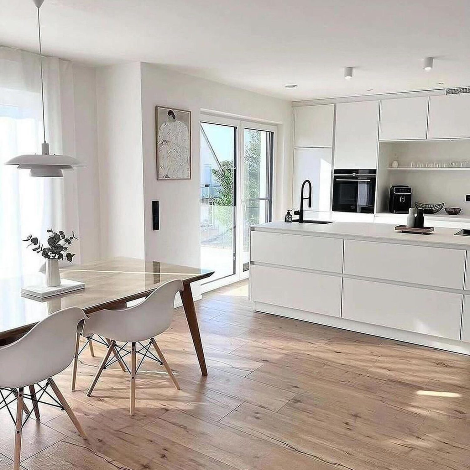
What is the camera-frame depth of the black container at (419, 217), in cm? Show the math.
Opposite edges: (419, 208), (419, 228)
True span across the line of sight: about 18.1 cm
Span in the image = 228 - 208 = 20 px
Focal length: about 480 px
Depth = focal length * true span / span in the image = 480 * 18.1 / 20 = 434.4 cm
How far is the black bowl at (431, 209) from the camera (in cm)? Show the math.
Opposite edges: (414, 205), (444, 205)
True span across the line of sight: about 38.2 cm
Span in the image = 444 - 414 = 30 px
Depth = focal length * true span / span in the image = 480 * 38.2 / 30 = 611.2 cm
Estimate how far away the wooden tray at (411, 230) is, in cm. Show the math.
Opposite edges: (394, 228), (433, 231)
True span across the line of sight: about 35.0 cm
Span in the image = sqrt((433 - 394)^2 + (231 - 228)^2) = 39 px
Depth = focal length * true span / span in the image = 480 * 35.0 / 39 = 430.8 cm
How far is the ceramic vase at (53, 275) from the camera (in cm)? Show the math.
Opposite edges: (53, 259), (53, 287)
True span across the line of sight: about 16.5 cm
Span in the image = 287 - 259 = 28 px
Depth = focal length * true span / span in the image = 480 * 16.5 / 28 = 282.9 cm
